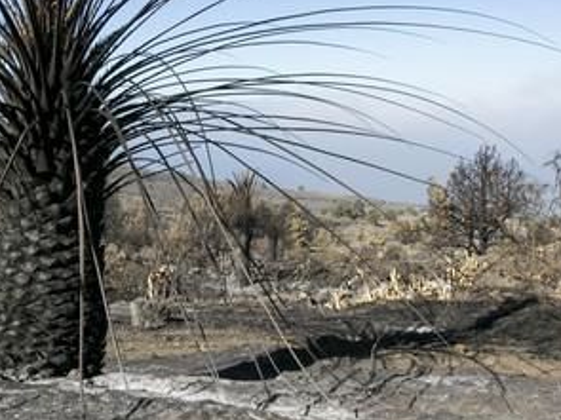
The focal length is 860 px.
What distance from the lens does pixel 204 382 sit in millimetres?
3530

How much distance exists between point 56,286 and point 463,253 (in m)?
14.0

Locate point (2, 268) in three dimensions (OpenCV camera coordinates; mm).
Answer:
(-1000, 216, 3022)

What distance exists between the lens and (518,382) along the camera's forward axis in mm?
4204

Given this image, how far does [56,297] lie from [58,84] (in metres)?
0.76

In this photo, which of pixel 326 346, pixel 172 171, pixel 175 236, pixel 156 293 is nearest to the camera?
pixel 172 171

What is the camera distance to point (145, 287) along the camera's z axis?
47.0 ft

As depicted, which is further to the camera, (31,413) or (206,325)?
(206,325)

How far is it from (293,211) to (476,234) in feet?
27.6

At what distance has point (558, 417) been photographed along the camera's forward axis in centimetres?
372

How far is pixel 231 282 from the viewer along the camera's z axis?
51.5 feet

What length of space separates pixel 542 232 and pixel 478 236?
10.8 feet

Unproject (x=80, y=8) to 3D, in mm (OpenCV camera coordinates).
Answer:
(-667, -677, 2800)

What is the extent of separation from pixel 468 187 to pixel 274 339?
11.8 meters

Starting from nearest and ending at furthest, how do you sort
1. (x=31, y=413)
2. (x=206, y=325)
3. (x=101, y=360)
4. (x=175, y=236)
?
(x=31, y=413)
(x=101, y=360)
(x=206, y=325)
(x=175, y=236)

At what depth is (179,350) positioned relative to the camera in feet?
25.2

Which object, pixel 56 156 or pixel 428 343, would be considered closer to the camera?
pixel 56 156

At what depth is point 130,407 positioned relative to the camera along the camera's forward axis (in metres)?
2.94

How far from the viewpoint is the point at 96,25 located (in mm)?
2877

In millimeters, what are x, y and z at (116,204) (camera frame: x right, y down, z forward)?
(-4884, -159, 25395)

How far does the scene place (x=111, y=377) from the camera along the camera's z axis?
3.52 m

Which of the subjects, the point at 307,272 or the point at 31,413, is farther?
the point at 307,272

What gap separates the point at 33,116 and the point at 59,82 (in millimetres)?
157
